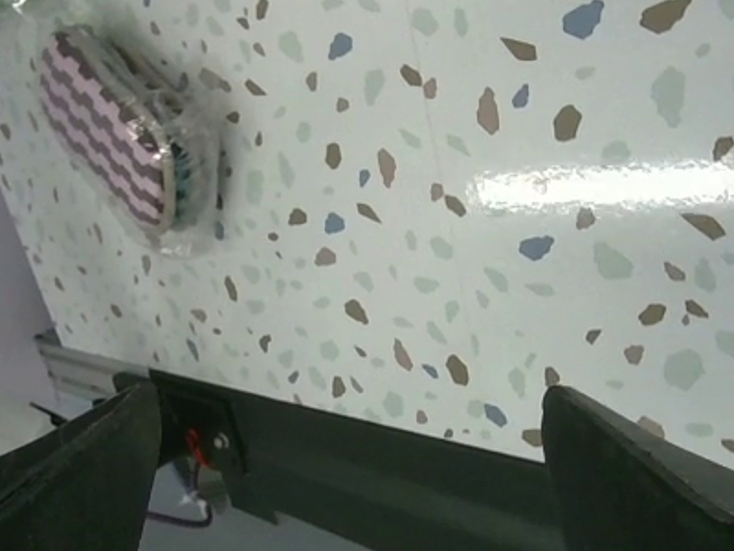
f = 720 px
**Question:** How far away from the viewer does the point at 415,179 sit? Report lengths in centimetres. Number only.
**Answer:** 38.0

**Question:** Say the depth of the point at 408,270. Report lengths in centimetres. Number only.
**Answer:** 40.7

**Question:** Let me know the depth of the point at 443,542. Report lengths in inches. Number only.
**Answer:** 18.4

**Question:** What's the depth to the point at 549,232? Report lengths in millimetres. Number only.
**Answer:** 337

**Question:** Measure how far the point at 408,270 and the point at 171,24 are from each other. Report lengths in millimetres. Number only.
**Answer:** 227

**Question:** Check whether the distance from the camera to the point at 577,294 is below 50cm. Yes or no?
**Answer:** yes

